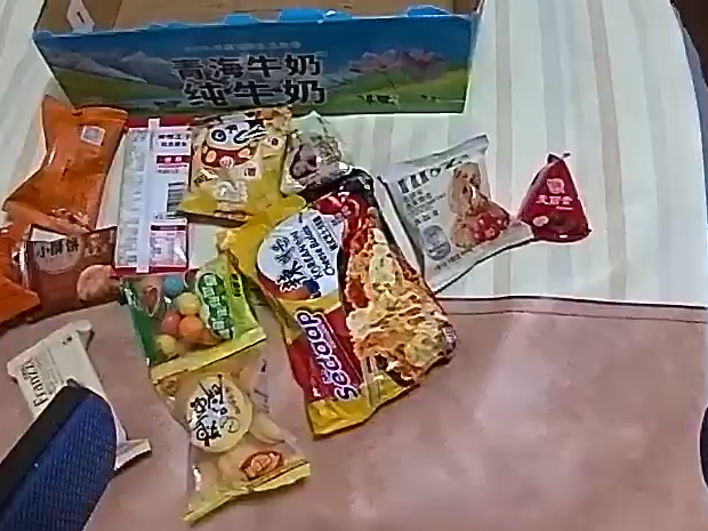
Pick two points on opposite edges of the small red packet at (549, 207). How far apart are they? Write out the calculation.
Actual span ≈ 5.7 cm
Endpoints: (537, 174), (562, 243)
Apparent span = √((562 − 537)² + (243 − 174)²) = 73 px
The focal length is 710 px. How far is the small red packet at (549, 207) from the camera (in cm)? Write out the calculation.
Distance = focal length × actual span / apparent span = 710 × 5.7 / 73 = 55.4 cm
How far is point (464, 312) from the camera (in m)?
0.511
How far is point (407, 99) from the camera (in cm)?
56.4
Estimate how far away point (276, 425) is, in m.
0.458
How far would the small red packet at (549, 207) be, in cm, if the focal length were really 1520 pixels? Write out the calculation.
Distance = focal length × actual span / apparent span = 1520 × 5.7 / 73 = 118.7 cm
